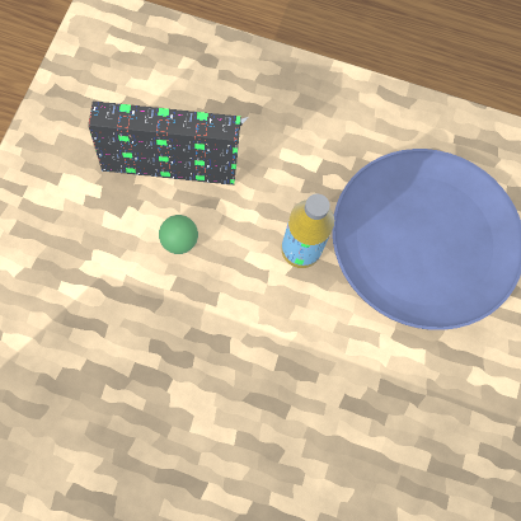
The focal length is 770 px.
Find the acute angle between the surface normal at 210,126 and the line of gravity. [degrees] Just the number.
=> 0
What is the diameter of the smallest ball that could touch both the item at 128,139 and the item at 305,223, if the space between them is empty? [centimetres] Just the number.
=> 11.1
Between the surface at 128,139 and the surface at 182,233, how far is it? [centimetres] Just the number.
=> 14.9
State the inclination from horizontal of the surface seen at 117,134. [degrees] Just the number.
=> 89
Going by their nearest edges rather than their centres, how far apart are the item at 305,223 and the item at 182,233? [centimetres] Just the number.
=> 12.2
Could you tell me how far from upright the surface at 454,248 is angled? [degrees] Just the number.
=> 90
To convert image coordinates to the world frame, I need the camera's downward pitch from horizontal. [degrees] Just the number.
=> 72
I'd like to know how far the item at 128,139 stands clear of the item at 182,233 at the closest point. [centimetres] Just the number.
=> 6.9
